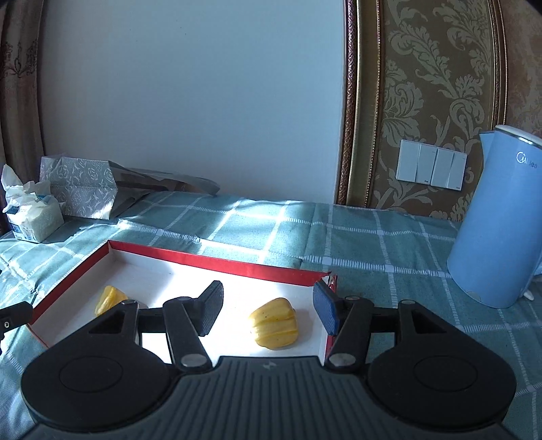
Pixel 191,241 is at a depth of 37.8 cm.
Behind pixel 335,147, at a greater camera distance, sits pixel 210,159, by 9.2 cm.
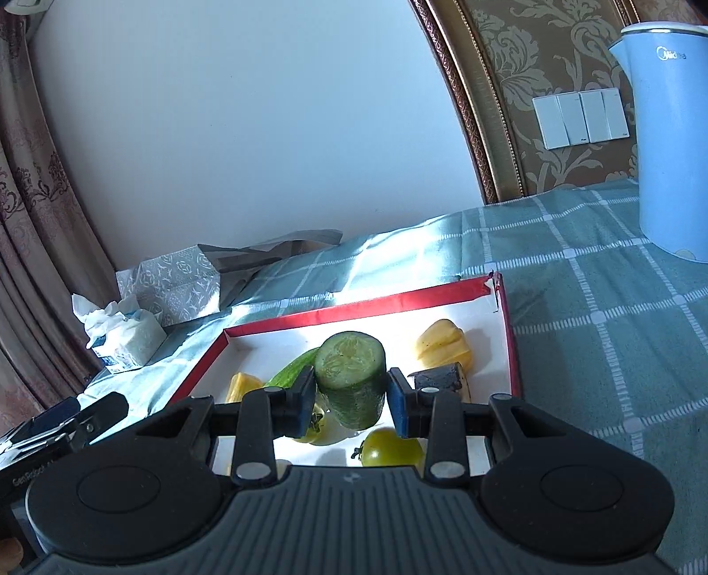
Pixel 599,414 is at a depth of 15.2 cm.
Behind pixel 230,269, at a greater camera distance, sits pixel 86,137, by 22.5 cm.
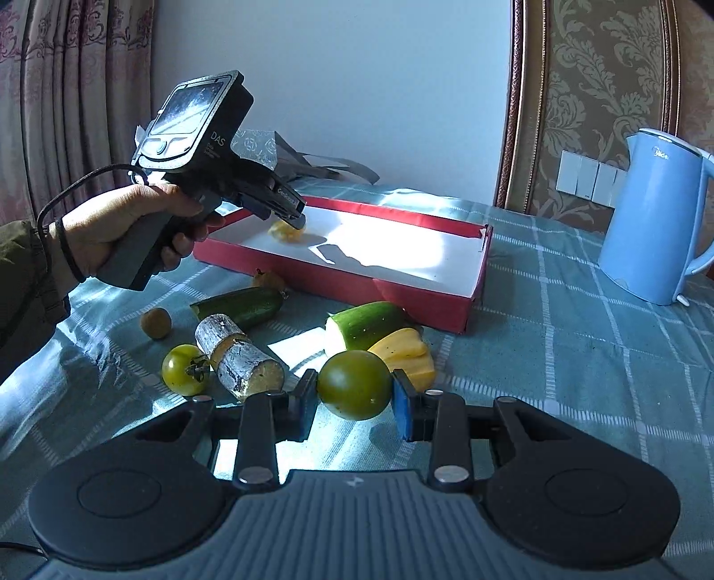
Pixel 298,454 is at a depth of 17.2 cm.
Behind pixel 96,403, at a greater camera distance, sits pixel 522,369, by 5.4 cm.
